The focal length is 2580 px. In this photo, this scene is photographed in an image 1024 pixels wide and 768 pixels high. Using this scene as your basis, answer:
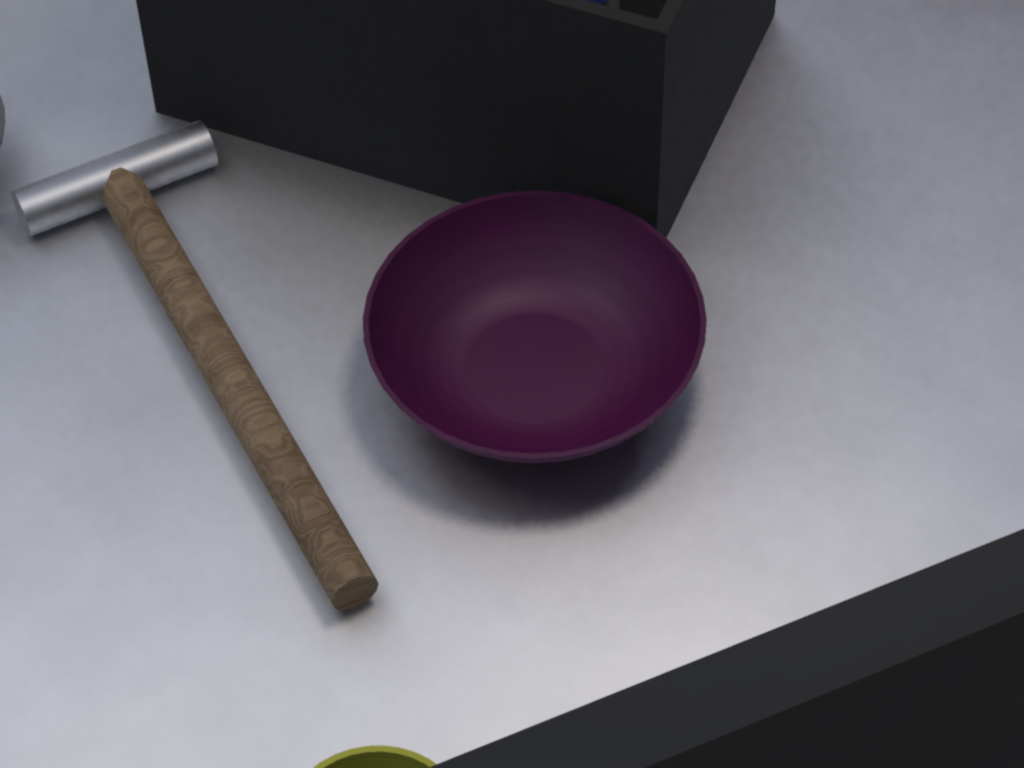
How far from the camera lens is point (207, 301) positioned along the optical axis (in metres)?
1.340

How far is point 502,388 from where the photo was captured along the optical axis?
4.354 feet

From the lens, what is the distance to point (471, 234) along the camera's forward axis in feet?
4.451

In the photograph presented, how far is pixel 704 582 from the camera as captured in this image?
1.258m

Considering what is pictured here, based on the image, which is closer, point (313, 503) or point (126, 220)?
point (313, 503)

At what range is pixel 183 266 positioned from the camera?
1354 mm

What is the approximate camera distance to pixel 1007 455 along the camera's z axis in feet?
4.271

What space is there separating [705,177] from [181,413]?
319 millimetres

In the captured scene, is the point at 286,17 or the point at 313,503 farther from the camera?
the point at 286,17

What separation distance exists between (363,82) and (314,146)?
0.234ft

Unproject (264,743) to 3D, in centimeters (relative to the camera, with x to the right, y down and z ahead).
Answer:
(-11.6, 16.8, 120.7)

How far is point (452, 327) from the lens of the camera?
134.9cm

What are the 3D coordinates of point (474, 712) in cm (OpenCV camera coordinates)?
(-1.8, 15.5, 121.5)

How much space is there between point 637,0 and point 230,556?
0.438 metres

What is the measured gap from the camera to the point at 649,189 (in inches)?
52.79

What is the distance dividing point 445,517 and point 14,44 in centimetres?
42.0

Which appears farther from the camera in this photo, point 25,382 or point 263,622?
point 25,382
